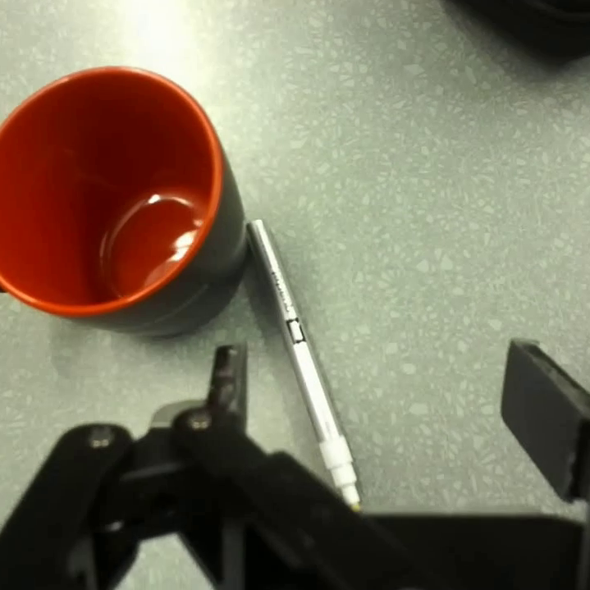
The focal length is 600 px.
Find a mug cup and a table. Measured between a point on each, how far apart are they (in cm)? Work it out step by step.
Mug cup: at (101, 163), depth ≈ 24.5 cm
Table: at (431, 246), depth ≈ 25.7 cm
Difference across the image ≈ 14.1 cm
Depth difference = 25.7 − 24.5 = 1.2 cm
Total distance = √(difference across the image² + depth difference²) = √(14.1² + 1.2²) = 14.2 cm
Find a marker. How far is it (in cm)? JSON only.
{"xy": [312, 377], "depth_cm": 24.5}
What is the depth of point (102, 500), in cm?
9.7
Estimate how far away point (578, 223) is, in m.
0.249
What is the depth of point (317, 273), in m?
0.264
